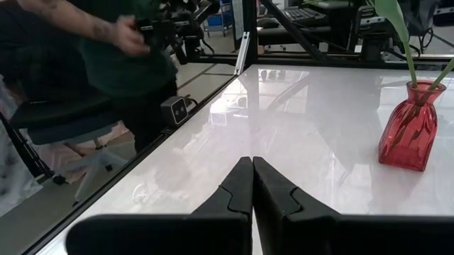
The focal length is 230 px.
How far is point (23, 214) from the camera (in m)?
1.100
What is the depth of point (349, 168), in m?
0.322
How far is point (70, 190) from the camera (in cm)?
121.0
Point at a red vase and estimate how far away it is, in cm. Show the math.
Location: (410, 130)
Opposite edges: (398, 167), (425, 81)
Span in pixels = √((425 − 398)² + (167 − 81)²) = 90 px
Actual span ≈ 11.6 cm
Distance from the camera = focal length × actual span / span in pixels = 230 × 11.6 / 90 = 29.6 cm
